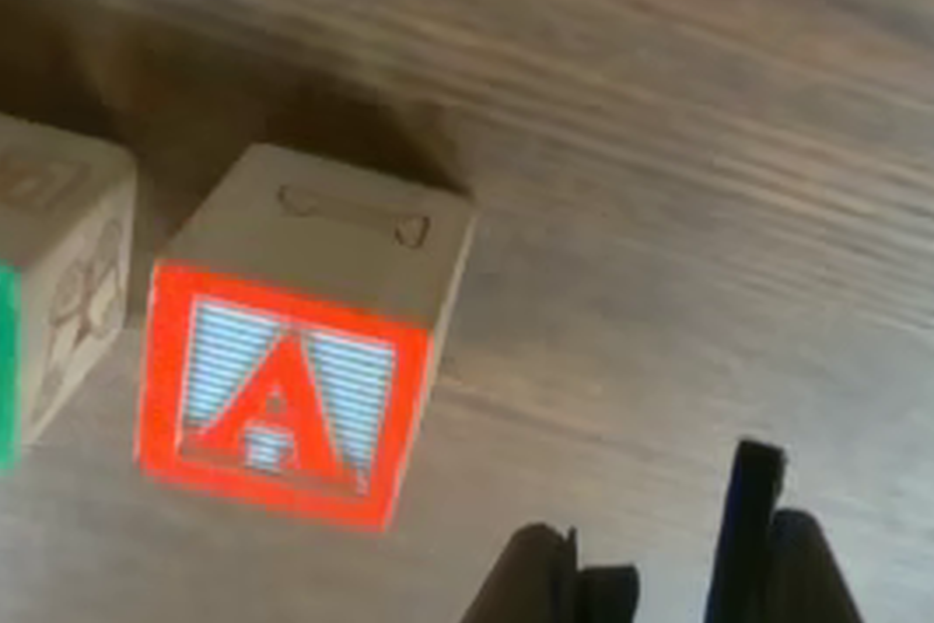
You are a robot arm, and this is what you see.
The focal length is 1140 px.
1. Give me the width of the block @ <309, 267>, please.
Approx. 0.031 m.
